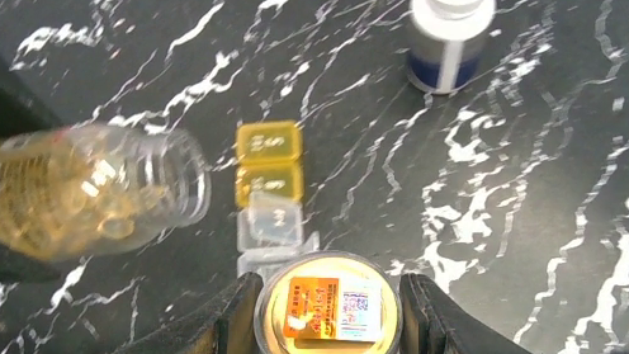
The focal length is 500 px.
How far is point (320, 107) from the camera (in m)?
0.359
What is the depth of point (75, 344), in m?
0.317
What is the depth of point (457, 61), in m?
0.321
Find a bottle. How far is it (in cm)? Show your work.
Pixel: (453, 5)
Edges: (411, 8), (486, 31)
Apparent size = √((486 − 411)² + (31 − 8)²) = 78 px
Physical size ≈ 4.8 cm
Depth = focal length × physical size / apparent size = 500 × 4.8 / 78 = 30.8 cm
